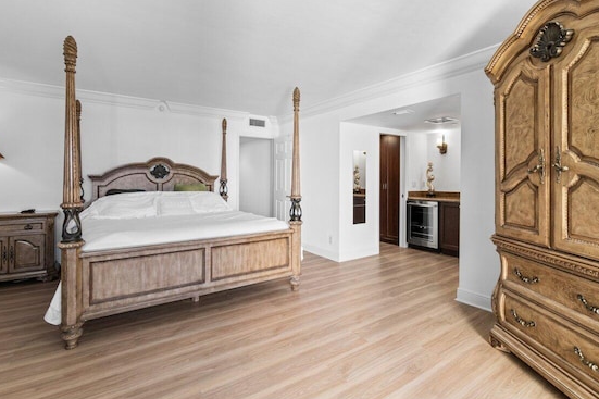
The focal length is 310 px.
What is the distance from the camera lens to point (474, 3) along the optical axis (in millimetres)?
2304

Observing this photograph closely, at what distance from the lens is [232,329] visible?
2.68 metres

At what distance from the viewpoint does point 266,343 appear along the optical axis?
2.47 meters

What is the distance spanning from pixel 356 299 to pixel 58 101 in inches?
186

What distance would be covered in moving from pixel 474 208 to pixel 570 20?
185 cm

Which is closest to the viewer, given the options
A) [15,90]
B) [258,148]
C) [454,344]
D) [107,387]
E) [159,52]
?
[107,387]

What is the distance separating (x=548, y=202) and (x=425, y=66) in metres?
2.14

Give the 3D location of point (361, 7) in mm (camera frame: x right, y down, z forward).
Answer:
(485, -1506, 2389)

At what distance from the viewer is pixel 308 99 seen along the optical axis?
15.8 feet

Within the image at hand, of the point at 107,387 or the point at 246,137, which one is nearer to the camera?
the point at 107,387

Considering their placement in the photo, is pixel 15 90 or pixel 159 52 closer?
pixel 159 52

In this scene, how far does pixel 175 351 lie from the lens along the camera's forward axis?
2353 millimetres

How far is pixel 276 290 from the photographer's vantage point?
3.63 meters

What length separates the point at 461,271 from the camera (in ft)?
10.8

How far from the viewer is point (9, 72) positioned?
12.2ft

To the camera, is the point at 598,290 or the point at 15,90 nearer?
the point at 598,290

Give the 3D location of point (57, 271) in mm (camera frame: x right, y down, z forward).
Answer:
(-3087, 909, 4027)

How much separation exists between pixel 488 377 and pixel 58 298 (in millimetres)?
3085

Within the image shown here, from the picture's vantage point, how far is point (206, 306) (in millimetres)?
3207

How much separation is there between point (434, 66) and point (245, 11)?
210 centimetres

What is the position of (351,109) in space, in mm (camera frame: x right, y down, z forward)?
(772, -1338, 4562)

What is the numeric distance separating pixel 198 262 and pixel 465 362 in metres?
2.31

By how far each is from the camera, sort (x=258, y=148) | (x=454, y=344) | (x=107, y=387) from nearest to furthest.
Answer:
(x=107, y=387) < (x=454, y=344) < (x=258, y=148)
